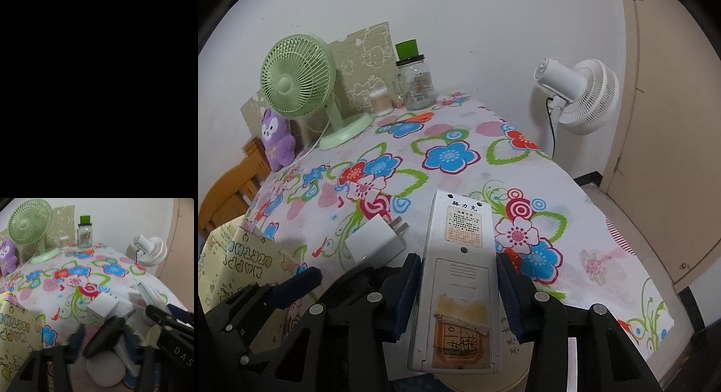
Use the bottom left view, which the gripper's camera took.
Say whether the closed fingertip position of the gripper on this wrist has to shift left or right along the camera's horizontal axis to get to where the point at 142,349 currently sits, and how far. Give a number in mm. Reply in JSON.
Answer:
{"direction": "right", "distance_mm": 29}

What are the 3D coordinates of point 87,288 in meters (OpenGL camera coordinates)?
(-0.022, 0.014, -0.214)

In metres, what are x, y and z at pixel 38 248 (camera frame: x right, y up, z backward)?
(-0.296, 0.237, -0.351)

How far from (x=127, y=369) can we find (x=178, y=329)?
3.18 inches

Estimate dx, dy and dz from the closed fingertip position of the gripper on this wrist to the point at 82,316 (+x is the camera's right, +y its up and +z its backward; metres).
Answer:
(-0.035, 0.006, -0.037)

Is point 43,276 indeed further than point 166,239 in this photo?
No

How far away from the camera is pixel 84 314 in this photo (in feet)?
0.550

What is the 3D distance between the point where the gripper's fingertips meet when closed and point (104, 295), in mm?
60

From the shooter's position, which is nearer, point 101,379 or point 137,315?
point 101,379

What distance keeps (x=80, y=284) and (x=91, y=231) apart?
34.7cm

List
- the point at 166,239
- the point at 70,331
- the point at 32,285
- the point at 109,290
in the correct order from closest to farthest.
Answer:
1. the point at 70,331
2. the point at 109,290
3. the point at 32,285
4. the point at 166,239

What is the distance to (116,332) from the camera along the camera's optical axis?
0.338 feet

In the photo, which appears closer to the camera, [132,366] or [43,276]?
[132,366]

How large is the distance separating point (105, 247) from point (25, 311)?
47.2 centimetres

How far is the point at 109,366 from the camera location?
0.090 m

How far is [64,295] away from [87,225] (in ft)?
1.246

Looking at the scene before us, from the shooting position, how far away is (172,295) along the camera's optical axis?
0.206 meters

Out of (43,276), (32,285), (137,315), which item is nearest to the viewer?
(137,315)

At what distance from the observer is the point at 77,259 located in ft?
1.100

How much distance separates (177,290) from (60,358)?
1.266 metres

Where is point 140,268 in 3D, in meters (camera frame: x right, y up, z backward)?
(0.160, 0.103, -0.302)

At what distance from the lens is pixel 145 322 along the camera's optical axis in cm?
15.3

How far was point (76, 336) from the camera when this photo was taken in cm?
8.3

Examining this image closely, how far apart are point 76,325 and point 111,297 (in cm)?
8.0

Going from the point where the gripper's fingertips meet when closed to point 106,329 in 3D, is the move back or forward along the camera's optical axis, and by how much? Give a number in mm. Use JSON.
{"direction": "back", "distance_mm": 20}

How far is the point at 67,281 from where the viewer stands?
0.237m

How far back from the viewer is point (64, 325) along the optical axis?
0.149 m
